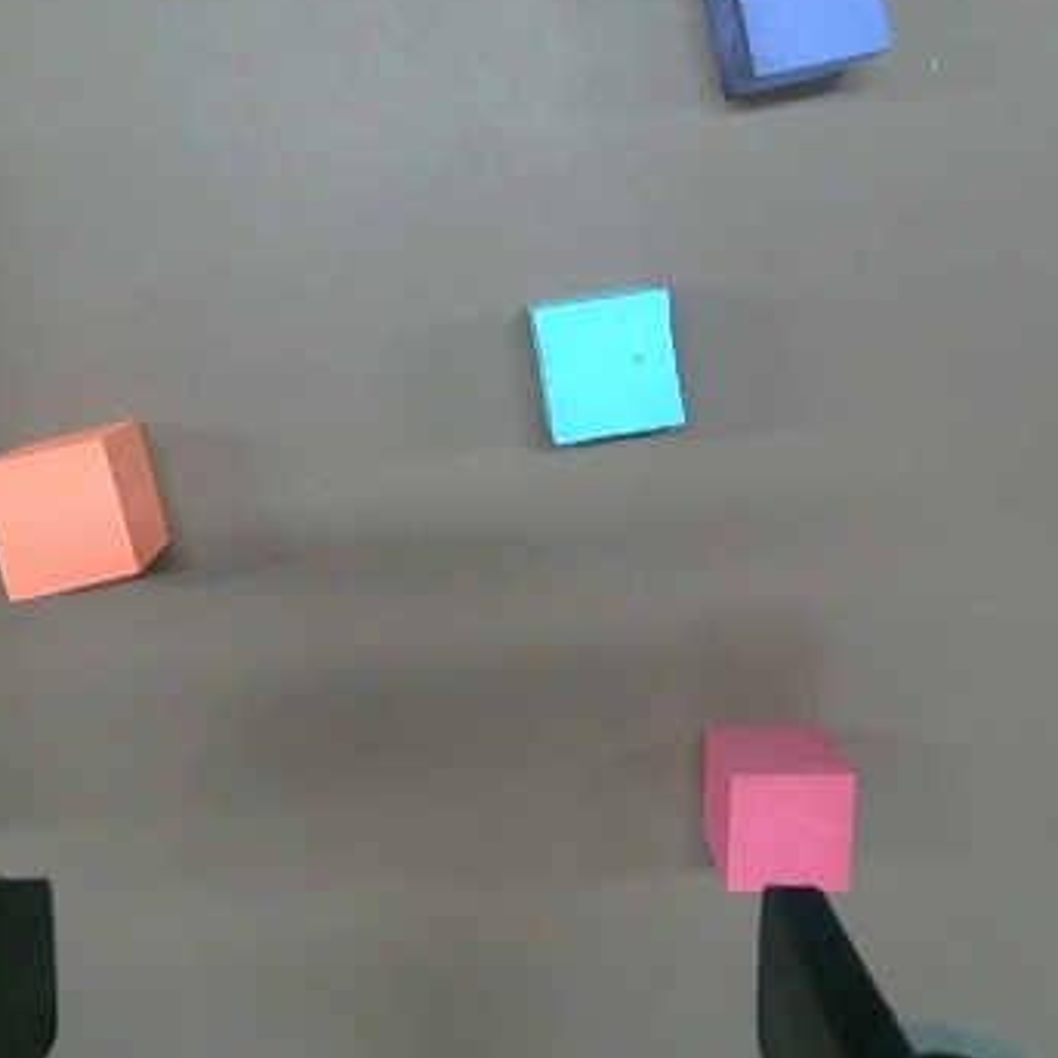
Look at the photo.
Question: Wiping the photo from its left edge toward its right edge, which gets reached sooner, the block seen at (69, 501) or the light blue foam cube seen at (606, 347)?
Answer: the block

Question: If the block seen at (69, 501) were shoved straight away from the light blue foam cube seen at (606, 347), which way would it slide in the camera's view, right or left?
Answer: left

